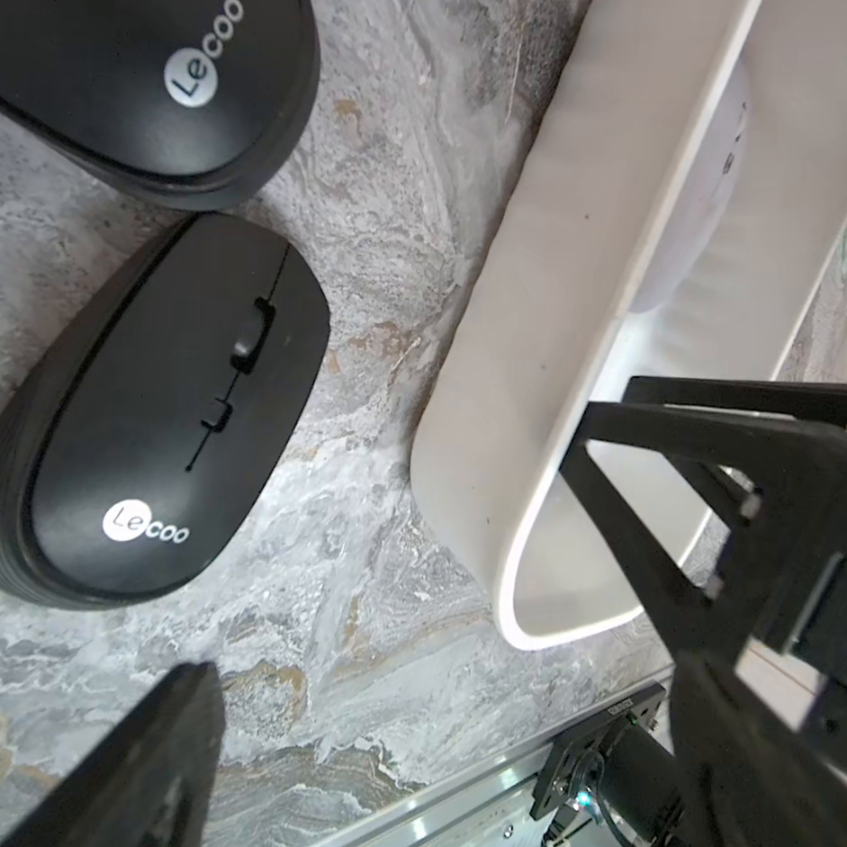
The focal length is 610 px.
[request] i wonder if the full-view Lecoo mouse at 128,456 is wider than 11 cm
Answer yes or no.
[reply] No.
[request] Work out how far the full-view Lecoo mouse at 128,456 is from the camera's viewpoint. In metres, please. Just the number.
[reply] 0.128
